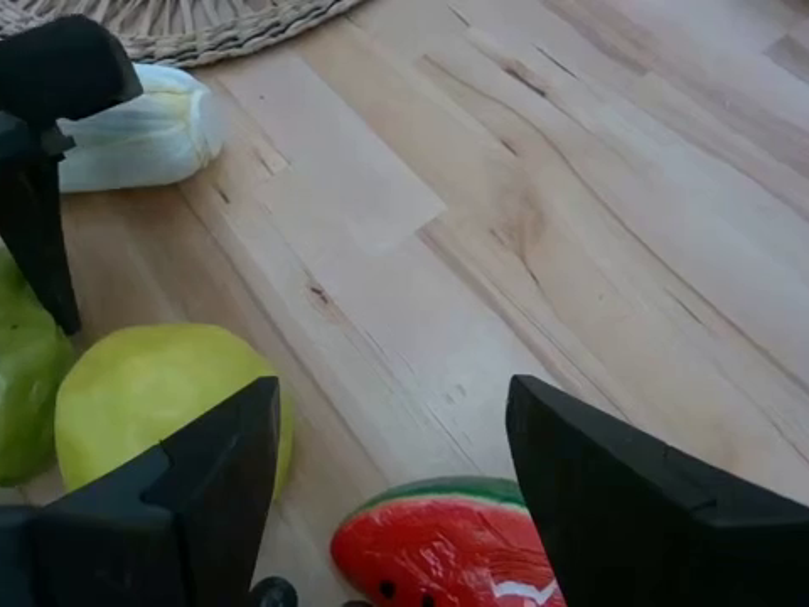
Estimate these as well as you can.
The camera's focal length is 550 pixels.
From the camera's view, does putting your hand on the right side of the round yellow-green fruit at (x=160, y=371) and pushing move the round yellow-green fruit at (x=160, y=371) toward the green rind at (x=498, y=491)?
=> no
To slide the round yellow-green fruit at (x=160, y=371) away from the green rind, which way should I push it, right or left, from the camera's view?
=> left
If you slide a sheet of paper up over the printed photo from its bottom edge, which of the round yellow-green fruit at (x=160, y=371) or the green rind gets hidden first?
=> the green rind
